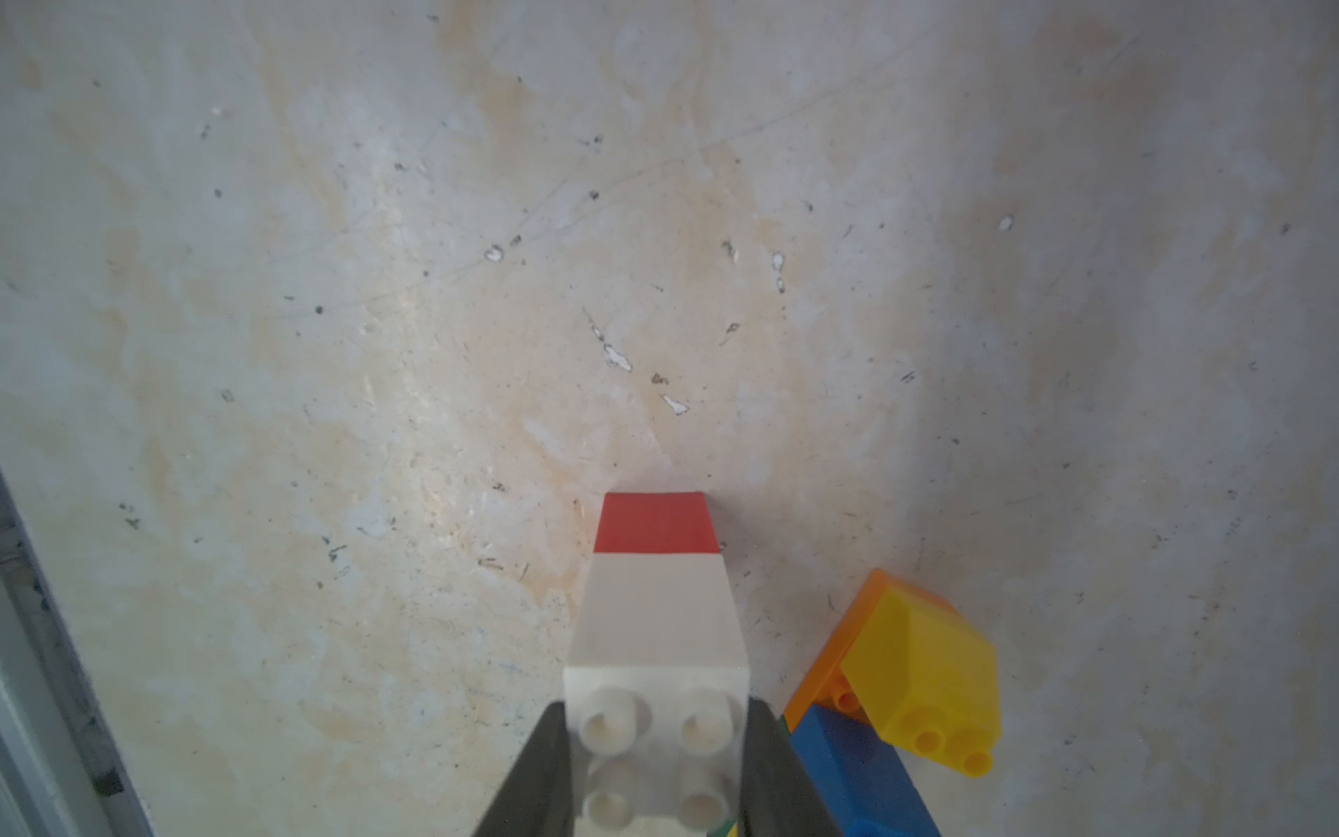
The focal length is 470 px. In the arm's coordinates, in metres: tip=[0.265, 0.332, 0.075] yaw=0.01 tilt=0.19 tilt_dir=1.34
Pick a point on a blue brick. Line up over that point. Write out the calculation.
Blue brick: pixel (853, 765)
Spot straight below the gripper: (663, 705)
Gap right in the picture ≈ 0.059 m
Gap up in the picture ≈ -0.053 m
Picture right, in the arm's axes = (cos(yaw), sin(yaw)) = (cos(0.01), sin(0.01)) = (1.000, 0.010)
Picture up, in the arm's axes = (-sin(yaw), cos(yaw)) = (-0.010, 1.000)
Move = gap right · picture right + gap up · picture up = 0.059 · (1.000, 0.010) + (-0.053) · (-0.010, 1.000) = (0.060, -0.052) m
Goal = tip + move = (0.265, 0.332) + (0.060, -0.052) = (0.325, 0.280) m
Length of the move = √(0.060² + (-0.052)²) = 0.079 m
Already lined up (within 0.02 m)? 0.079 ≥ 0.02, so no
